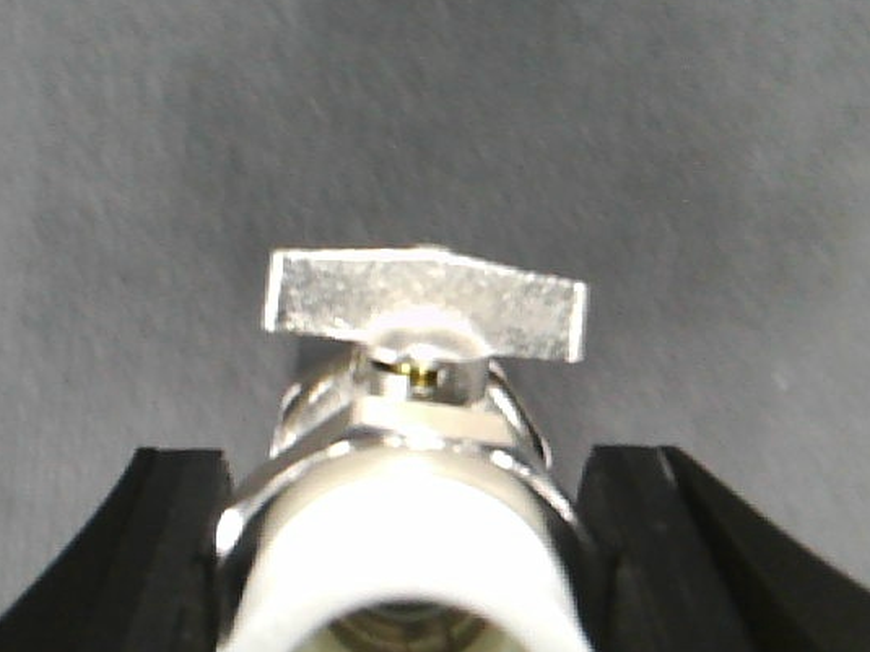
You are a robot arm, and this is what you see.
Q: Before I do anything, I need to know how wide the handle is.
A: 0.018 m
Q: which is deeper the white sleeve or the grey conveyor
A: The grey conveyor
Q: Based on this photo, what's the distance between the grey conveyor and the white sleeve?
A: 0.127 m
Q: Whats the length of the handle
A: 0.050 m
